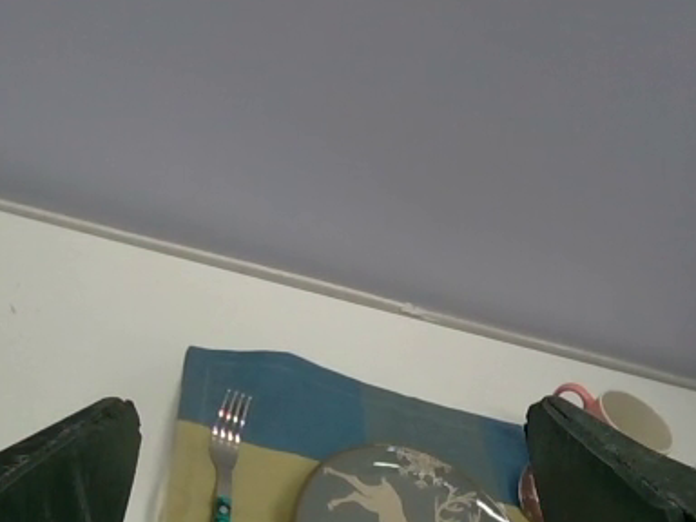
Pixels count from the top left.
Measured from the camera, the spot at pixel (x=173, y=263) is 0.742 m away.
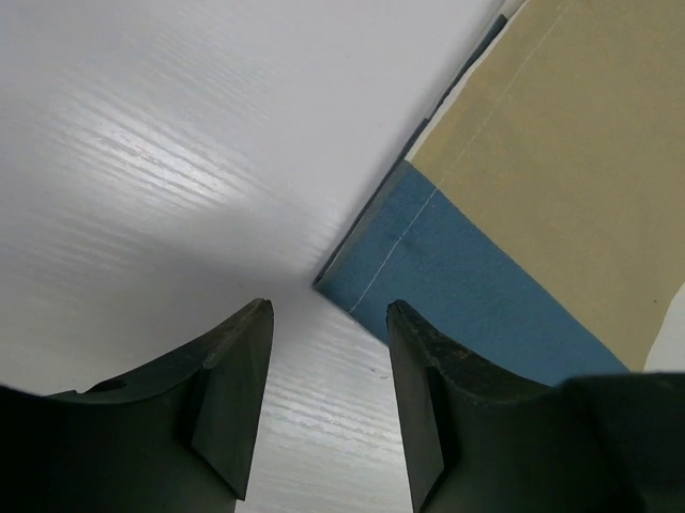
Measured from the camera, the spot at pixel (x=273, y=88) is 0.164 m away.
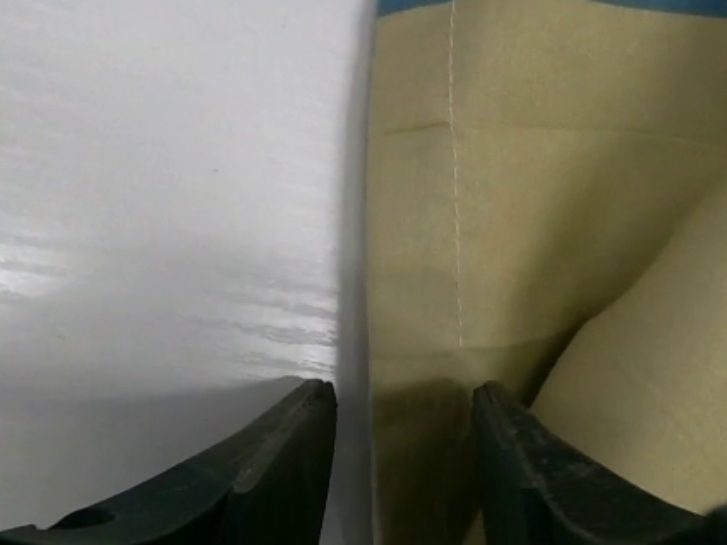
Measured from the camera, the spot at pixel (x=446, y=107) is 0.154 m away.
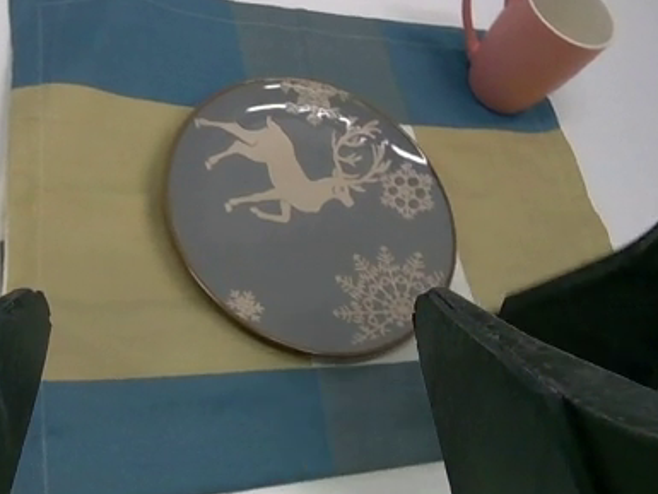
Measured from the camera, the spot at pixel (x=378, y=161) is 0.507 m away.
